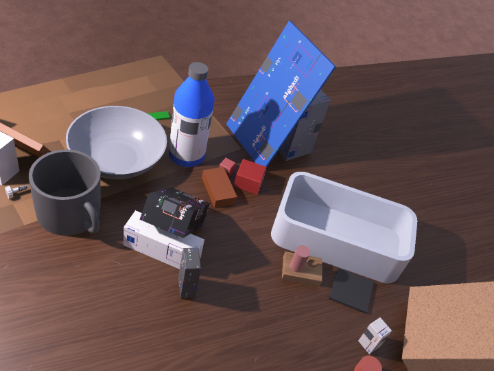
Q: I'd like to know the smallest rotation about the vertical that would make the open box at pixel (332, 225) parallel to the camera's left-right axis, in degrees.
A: 16 degrees
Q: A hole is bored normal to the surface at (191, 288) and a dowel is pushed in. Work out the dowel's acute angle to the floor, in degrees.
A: 0 degrees
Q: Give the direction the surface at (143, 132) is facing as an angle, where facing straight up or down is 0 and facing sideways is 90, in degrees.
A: 47 degrees
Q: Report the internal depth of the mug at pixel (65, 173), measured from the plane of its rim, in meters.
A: 0.082 m
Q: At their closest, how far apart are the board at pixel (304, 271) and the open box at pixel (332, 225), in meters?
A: 0.006 m
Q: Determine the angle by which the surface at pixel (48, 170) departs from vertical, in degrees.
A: 0 degrees
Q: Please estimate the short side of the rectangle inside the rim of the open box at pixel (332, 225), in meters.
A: 0.103 m
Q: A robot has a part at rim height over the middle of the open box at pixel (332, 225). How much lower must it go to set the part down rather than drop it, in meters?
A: 0.057 m
